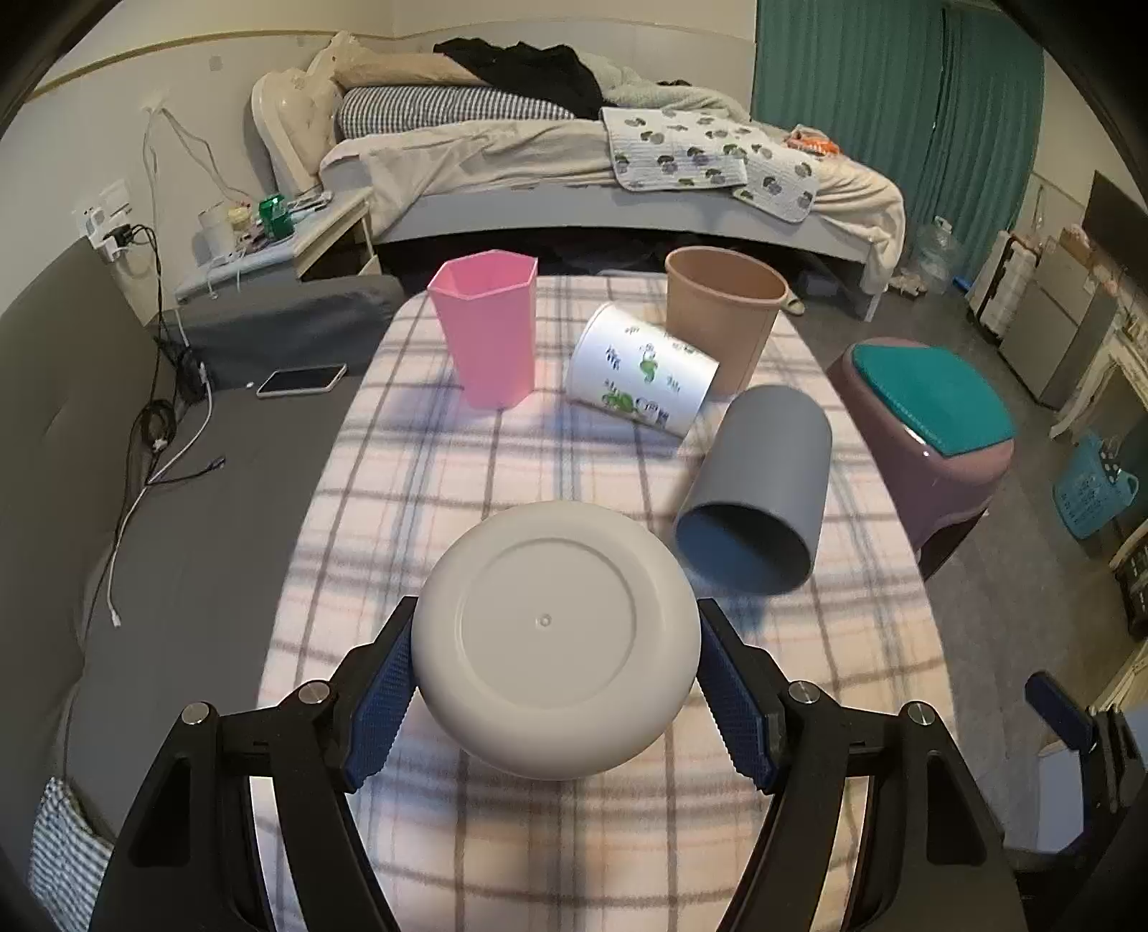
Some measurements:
Q: Suppose a robot must pull the grey cup at pixel (754, 495), not push it, so it lines up with the image centre. Which side of the grey cup at pixel (754, 495) should the gripper hold, left or right?
A: left
Q: Suppose someone rolled the pink cup at pixel (488, 330) directly at the grey cup at pixel (754, 495). Would it head toward the left or right of the photo?
A: right
Q: In a nearest-first ordering of the grey cup at pixel (754, 495) and the pink cup at pixel (488, 330) by distance from the camera, would placing the pink cup at pixel (488, 330) first be correct or wrong?
A: wrong
